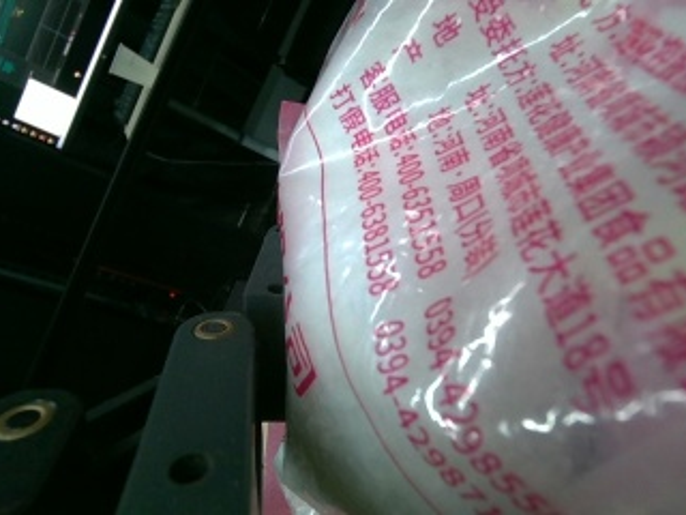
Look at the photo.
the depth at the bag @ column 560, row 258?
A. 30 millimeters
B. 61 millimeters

B. 61 millimeters

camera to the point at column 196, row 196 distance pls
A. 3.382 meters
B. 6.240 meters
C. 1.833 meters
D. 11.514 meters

C. 1.833 meters

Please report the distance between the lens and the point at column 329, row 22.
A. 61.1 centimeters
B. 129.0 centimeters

B. 129.0 centimeters

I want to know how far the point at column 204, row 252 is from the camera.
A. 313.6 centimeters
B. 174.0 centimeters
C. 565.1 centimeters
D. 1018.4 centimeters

B. 174.0 centimeters

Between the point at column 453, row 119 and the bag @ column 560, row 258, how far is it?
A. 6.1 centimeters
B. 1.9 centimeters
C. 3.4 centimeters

C. 3.4 centimeters

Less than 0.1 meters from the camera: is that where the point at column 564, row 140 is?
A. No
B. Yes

B. Yes

